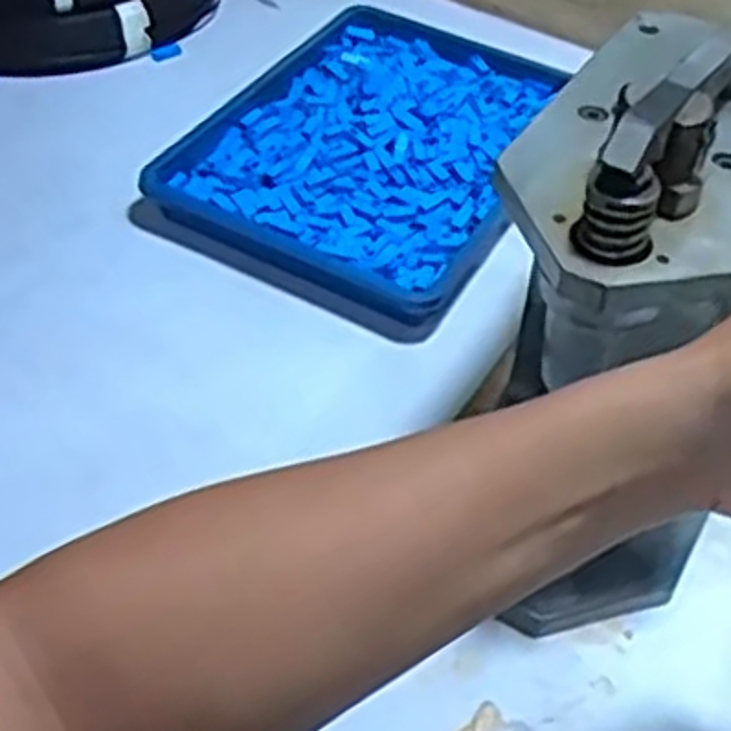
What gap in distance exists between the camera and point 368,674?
0.392 metres

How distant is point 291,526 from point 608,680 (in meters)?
0.266

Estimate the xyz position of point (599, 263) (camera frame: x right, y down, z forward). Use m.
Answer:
(0.098, -0.043, 0.460)

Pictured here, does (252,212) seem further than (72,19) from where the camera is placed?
No

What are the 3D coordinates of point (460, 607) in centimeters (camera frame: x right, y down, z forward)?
(3.2, 8.1, 38.7)

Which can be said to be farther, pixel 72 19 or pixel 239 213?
pixel 72 19

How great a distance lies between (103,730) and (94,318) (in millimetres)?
400

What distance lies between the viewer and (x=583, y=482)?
0.375 m

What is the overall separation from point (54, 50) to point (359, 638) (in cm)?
67.3

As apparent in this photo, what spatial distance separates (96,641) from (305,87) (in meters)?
0.591

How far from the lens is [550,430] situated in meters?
0.376

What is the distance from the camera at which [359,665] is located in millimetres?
388

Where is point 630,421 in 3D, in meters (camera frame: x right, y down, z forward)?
(0.088, 0.018, 0.368)

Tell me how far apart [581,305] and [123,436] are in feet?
1.085

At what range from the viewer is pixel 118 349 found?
712mm

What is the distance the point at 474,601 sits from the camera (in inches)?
15.28

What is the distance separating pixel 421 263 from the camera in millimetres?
753

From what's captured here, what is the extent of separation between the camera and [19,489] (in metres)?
0.651

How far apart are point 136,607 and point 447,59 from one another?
65.4cm

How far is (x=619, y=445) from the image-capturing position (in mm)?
371
